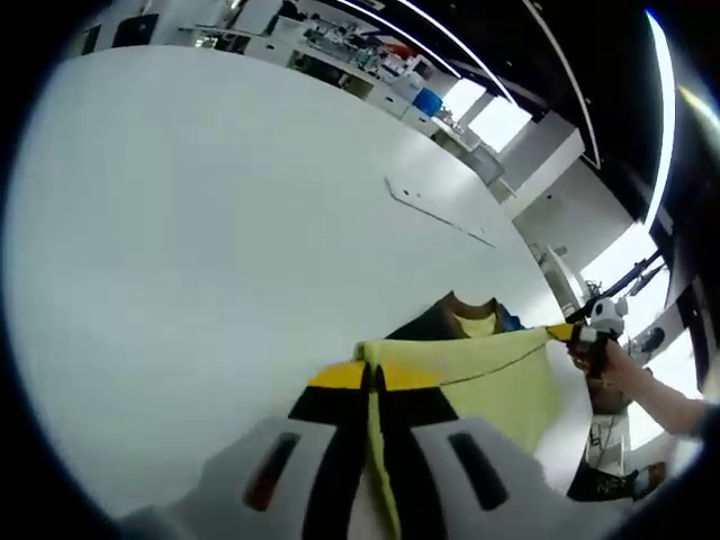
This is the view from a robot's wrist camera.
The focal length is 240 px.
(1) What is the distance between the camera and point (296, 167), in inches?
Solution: I'd estimate 9.5 in.
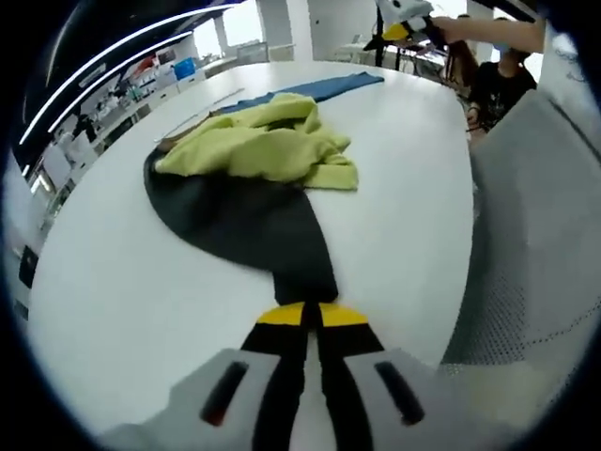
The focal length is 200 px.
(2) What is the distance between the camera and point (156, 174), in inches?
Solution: I'd estimate 8.4 in.
